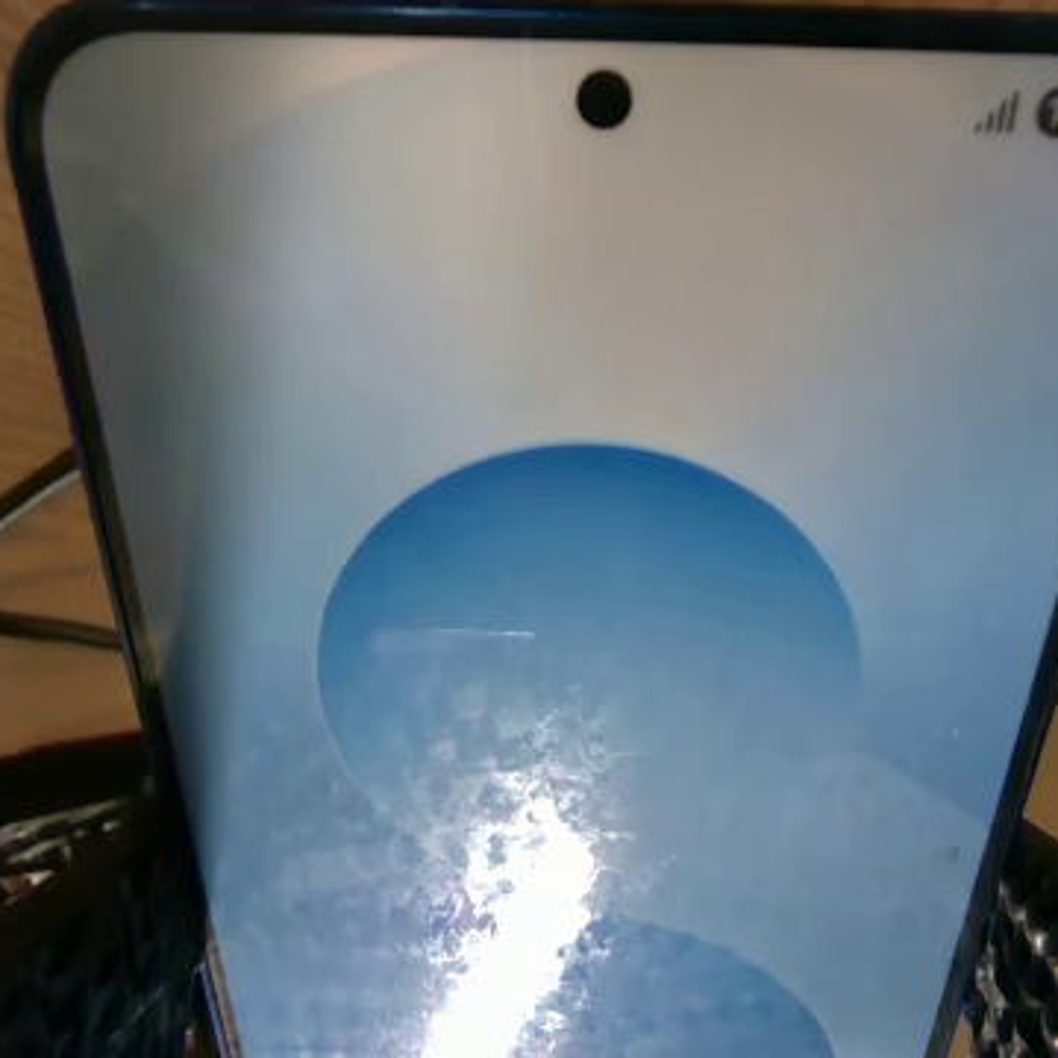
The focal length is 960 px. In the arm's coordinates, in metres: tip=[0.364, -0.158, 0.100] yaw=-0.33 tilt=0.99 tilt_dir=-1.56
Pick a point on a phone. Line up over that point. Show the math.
Phone: at (612, 321)
Where the gripper would land: (579, 867)
Error right in the picture ≈ 0.020 m
Error up in the picture ≈ 0.042 m
Picture right, in the arm's axes = (cos(yaw), sin(yaw)) = (cos(-0.33), sin(-0.33)) = (0.946, -0.324)
Picture up, in the arm's axes = (-sin(yaw), cos(yaw)) = (0.324, 0.946)
Move = error right · picture right + error up · picture up = 0.020 · (0.946, -0.324) + 0.042 · (0.324, 0.946) = (0.033, 0.033) m
Goal = tip + move = (0.364, -0.158) + (0.033, 0.033) = (0.397, -0.125) m
Distance to move = √(0.033² + 0.033²) = 0.047 m
Lined up to begin with (within 0.02 m)? 0.047 ≥ 0.02, so no
